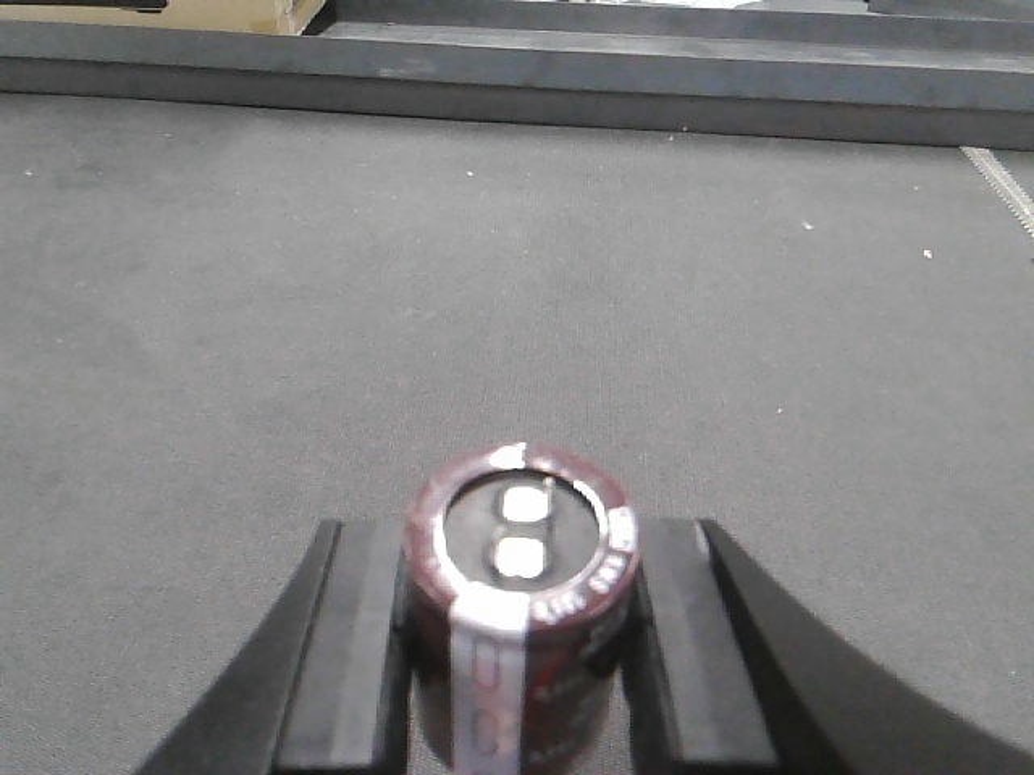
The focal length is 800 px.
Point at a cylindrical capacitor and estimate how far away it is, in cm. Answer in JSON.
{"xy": [522, 541], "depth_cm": 10.0}
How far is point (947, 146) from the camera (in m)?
0.786
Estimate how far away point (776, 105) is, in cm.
78.1
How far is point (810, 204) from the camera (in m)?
0.702
